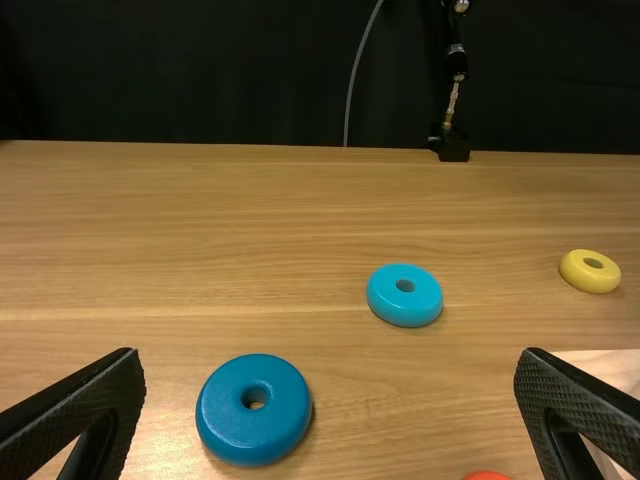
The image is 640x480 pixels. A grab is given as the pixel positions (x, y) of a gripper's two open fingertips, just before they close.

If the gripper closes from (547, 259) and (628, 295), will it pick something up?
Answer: Yes

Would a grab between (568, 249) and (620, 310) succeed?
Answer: Yes

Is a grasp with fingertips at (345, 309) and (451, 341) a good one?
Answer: No

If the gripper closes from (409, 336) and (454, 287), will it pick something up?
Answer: No

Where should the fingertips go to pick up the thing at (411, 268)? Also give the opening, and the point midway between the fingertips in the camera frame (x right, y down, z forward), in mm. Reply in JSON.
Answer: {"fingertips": [[354, 287], [453, 313]], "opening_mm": 82, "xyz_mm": [66, 51, 324]}

